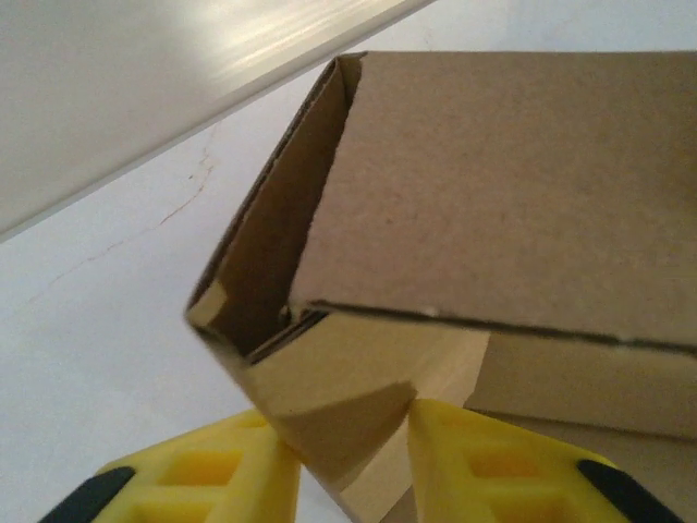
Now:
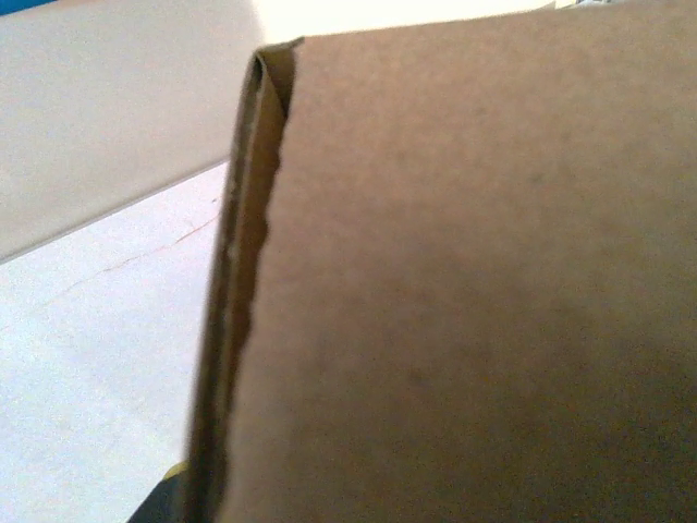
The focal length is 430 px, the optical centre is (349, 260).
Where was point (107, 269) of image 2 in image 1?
[89, 258]
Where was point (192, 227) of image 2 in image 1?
[174, 206]
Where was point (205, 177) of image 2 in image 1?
[175, 153]
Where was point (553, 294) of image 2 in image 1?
out of view
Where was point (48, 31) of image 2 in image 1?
out of view
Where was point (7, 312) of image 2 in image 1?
out of view
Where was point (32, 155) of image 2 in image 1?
out of view
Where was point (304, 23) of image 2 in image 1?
out of view
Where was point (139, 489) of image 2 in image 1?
hidden
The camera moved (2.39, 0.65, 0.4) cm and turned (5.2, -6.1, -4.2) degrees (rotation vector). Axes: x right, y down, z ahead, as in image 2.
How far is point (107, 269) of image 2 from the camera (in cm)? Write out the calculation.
In image 1: (89, 258)
Lens distortion: small
Without the rotation = (89, 258) rotated by (-5.2, 6.1, 4.2) degrees = (147, 280)
Parallax in x = 147 - 107 = 40 px
Pixels from centre = 147 - 349 = -202 px
Depth = (focal length × move right - pixels from centre × move ahead) / parallax = (430 × 2.39 - (-202) × 0.4) / 40 = (1027.7 - (-80.8)) / 40 = 1108.5 / 40 = 27.7 cm
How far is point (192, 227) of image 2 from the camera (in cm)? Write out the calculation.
In image 1: (174, 206)
Lens distortion: small
Without the rotation = (174, 206) rotated by (-5.2, 6.1, 4.2) degrees = (229, 236)
Parallax in x = 229 - 192 = 37 px
Pixels from centre = 229 - 349 = -120 px
Depth = (focal length × move right - pixels from centre × move ahead) / parallax = (430 × 2.39 - (-120) × 0.4) / 37 = (1027.7 - (-48)) / 37 = 1075.7 / 37 = 29.1 cm
